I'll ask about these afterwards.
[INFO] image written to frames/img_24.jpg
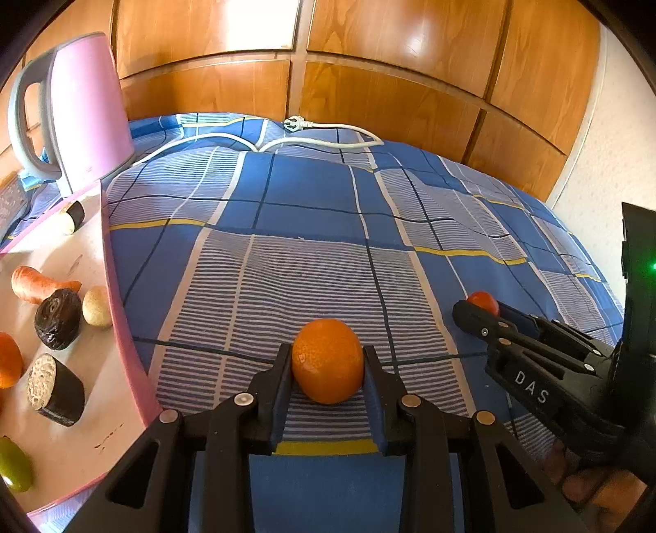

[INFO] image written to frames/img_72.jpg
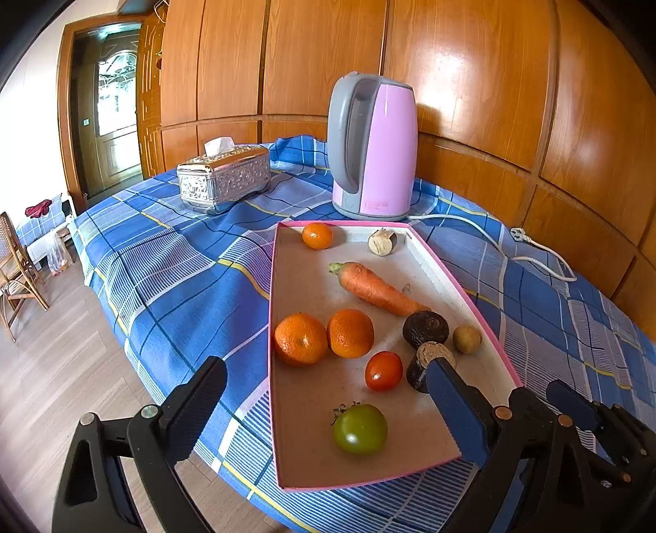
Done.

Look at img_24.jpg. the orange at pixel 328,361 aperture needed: 3.2 cm.
